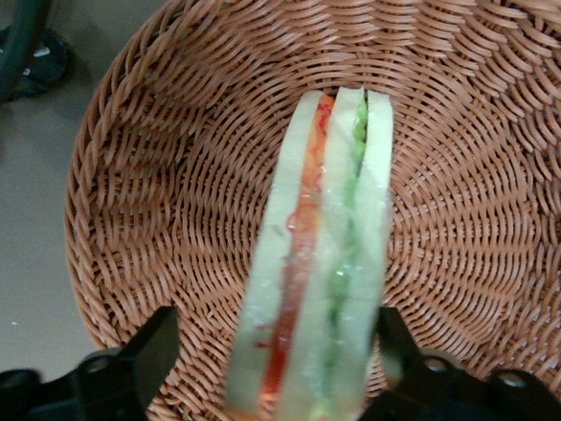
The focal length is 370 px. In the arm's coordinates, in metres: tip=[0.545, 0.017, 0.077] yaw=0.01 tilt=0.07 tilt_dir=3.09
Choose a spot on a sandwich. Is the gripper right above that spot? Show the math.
Sandwich: at (321, 278)
Spot straight below the gripper: (281, 315)
Offset right in the picture ≈ 0.017 m
Offset up in the picture ≈ 0.016 m
Picture right, in the arm's axes = (cos(yaw), sin(yaw)) = (cos(0.01), sin(0.01)) = (1.000, 0.010)
Picture up, in the arm's axes = (-sin(yaw), cos(yaw)) = (-0.010, 1.000)
Move = offset right * picture right + offset up * picture up = 0.017 * (1.000, 0.010) + 0.016 * (-0.010, 1.000) = (0.017, 0.016) m
Target = tip + move = (0.545, 0.017) + (0.017, 0.016) = (0.562, 0.033) m
Distance to move = sqrt(0.017^2 + 0.016^2) = 0.023 m
Lined up (within 0.02 m)? 0.023 >= 0.02, so no
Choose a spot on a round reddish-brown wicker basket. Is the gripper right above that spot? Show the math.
Round reddish-brown wicker basket: at (173, 153)
Spot straight below the gripper: (281, 315)
Offset right in the picture ≈ -0.071 m
Offset up in the picture ≈ 0.069 m
Picture right, in the arm's axes = (cos(yaw), sin(yaw)) = (cos(0.01), sin(0.01)) = (1.000, 0.010)
Picture up, in the arm's axes = (-sin(yaw), cos(yaw)) = (-0.010, 1.000)
Move = offset right * picture right + offset up * picture up = -0.071 * (1.000, 0.010) + 0.069 * (-0.010, 1.000) = (-0.072, 0.068) m
Target = tip + move = (0.545, 0.017) + (-0.072, 0.068) = (0.473, 0.085) m
Distance to move = sqrt((-0.072)^2 + 0.068^2) = 0.099 m
Lined up (within 0.02 m)? 0.099 >= 0.02, so no
